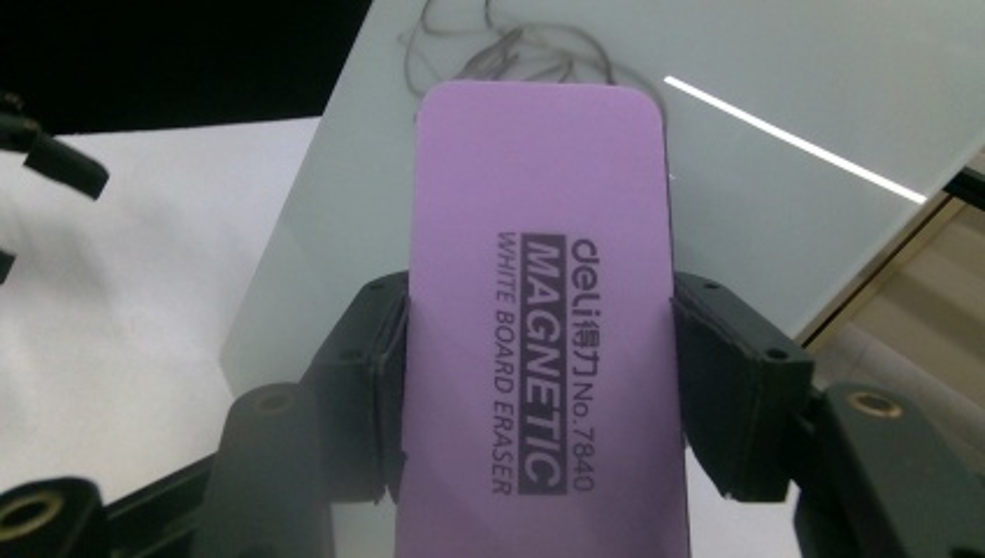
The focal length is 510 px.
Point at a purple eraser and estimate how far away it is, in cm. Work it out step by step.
Pixel: (544, 440)
Edge pixels: (410, 319), (672, 319)
Apparent span = 672 − 410 = 262 px
True span ≈ 4.6 cm
Distance = focal length × true span / apparent span = 510 × 4.6 / 262 = 9.0 cm
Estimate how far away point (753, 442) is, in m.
0.071
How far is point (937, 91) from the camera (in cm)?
11.5
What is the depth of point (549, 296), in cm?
8.9
